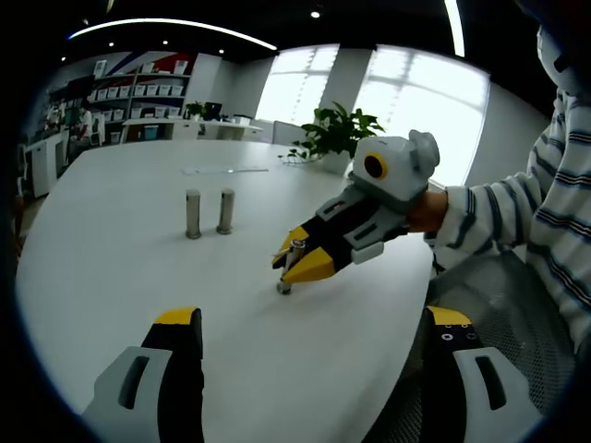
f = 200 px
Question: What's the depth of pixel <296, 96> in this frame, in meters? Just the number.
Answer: 3.045

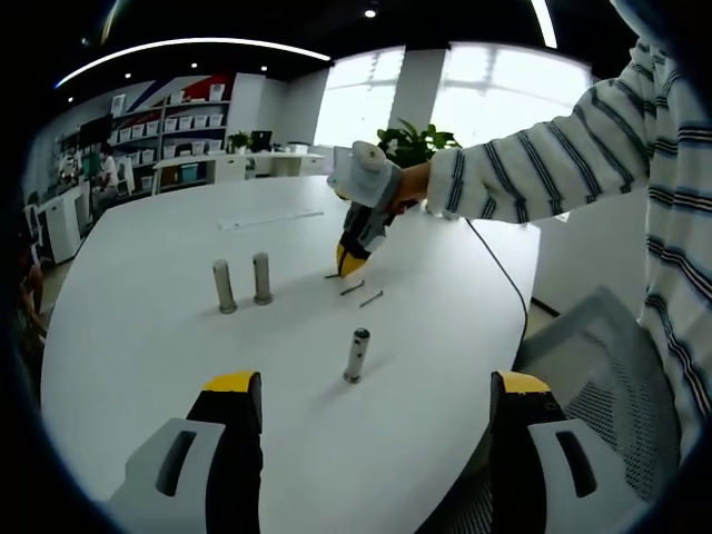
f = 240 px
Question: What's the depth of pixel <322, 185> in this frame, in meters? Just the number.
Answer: 1.028

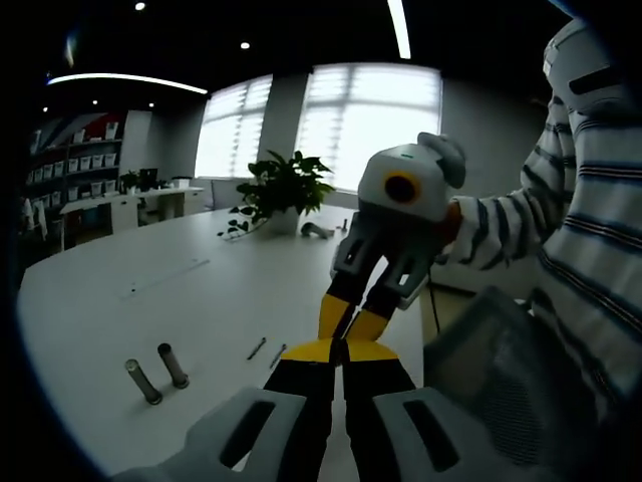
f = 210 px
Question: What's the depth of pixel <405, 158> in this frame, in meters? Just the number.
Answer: 0.135

